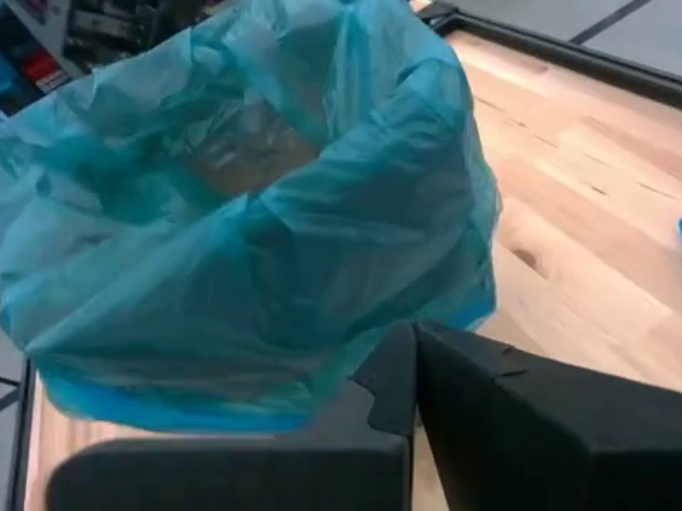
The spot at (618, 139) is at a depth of 0.439 meters.
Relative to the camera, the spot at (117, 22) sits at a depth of 0.334 meters.
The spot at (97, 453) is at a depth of 0.038 meters.
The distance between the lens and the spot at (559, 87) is 0.525 meters.
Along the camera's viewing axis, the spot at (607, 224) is 0.383 meters out.
